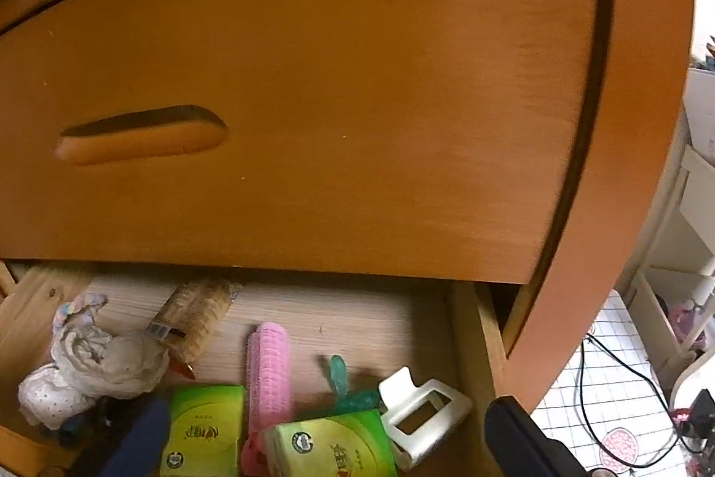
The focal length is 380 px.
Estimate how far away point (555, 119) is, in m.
0.110
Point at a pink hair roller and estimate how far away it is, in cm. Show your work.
Pixel: (270, 375)
Edges: (245, 399), (292, 401)
Span in the image = sqrt((292 - 245)**2 + (401 - 399)**2) = 47 px
Physical span ~ 3.0 cm
Depth = focal length * physical span / span in the image = 380 * 3.0 / 47 = 24.3 cm
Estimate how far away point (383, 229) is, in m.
0.162
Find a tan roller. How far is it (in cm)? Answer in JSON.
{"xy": [201, 310], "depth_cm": 28.4}
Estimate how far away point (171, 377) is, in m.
0.255
